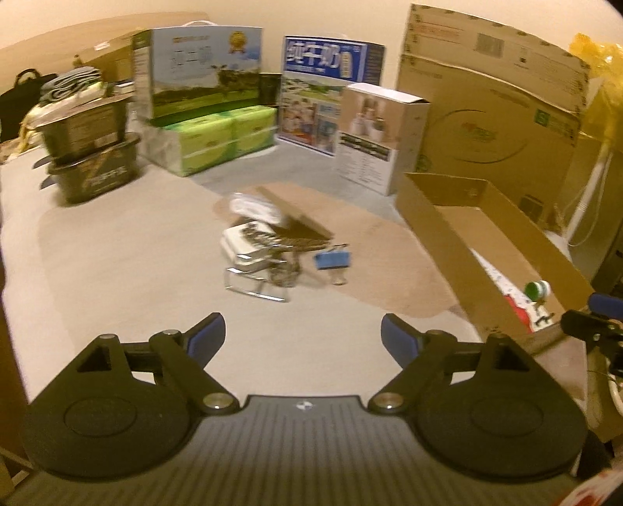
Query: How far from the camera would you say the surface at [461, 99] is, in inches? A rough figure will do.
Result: The depth is 18 in.
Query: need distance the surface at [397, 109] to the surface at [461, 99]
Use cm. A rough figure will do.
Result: Estimated: 16 cm.
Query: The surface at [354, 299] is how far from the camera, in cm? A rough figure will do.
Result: 32 cm.
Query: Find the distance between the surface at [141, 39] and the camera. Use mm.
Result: Around 382 mm.
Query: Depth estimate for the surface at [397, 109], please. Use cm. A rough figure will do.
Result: Depth: 43 cm.
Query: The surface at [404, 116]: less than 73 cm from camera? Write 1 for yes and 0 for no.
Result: 1
